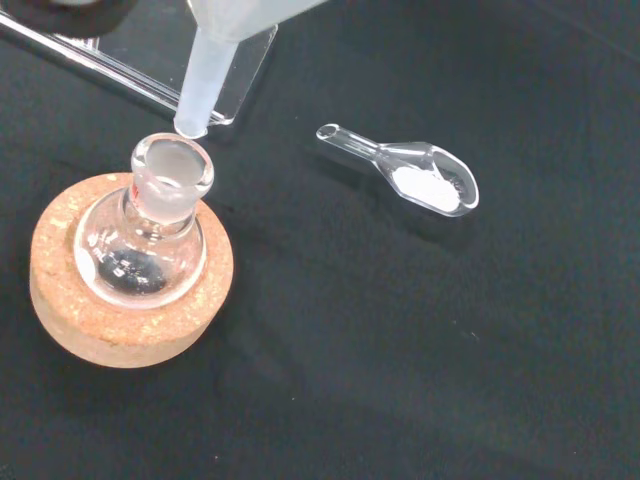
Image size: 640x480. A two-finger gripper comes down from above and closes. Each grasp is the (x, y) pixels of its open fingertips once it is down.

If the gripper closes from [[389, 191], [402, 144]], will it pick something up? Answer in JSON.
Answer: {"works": true}

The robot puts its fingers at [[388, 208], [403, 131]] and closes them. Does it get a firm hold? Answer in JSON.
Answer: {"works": true}

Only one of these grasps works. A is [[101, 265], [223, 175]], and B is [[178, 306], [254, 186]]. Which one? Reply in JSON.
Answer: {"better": "A", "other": "slips"}

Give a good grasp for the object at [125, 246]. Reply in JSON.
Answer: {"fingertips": [[67, 174], [235, 244]]}

